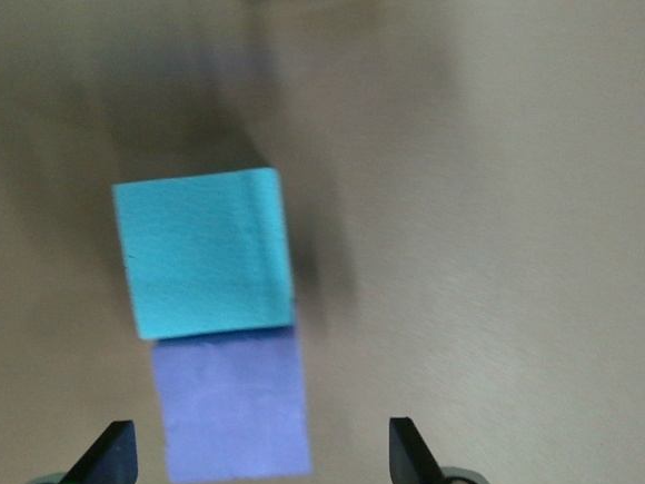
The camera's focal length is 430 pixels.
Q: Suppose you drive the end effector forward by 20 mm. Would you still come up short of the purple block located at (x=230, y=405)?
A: no
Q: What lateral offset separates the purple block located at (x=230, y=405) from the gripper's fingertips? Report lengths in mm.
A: 14 mm left
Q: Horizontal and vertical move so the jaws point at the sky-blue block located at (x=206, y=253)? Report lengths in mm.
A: 21 mm left; 65 mm up
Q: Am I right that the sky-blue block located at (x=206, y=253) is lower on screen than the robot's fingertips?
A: no
